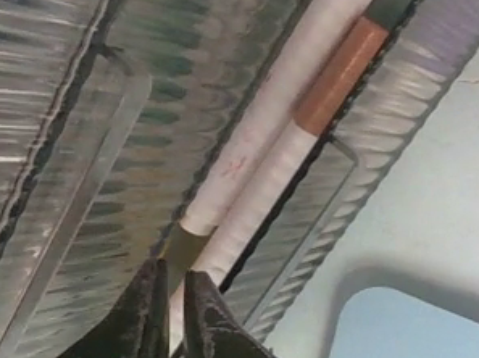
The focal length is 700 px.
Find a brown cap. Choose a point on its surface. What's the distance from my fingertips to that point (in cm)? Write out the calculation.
Where the fingertips would meet: at (171, 284), depth: about 14.9 cm
Brown cap: at (363, 41), depth: about 12.8 cm
Ahead = object depth - fingertip depth = 12.8 - 14.9 = -2.1 cm
Right of the fingertips: about 3.6 cm
Down from the fingertips: about -4.7 cm
Straight-line distance = sqrt(ahead^2 + right^2 + down^2) = sqrt((-2.1)^2 + 3.6^2 + (-4.7)^2) = 6.3 cm
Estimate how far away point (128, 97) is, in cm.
10.7
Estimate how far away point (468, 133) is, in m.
0.170
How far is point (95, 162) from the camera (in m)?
0.111
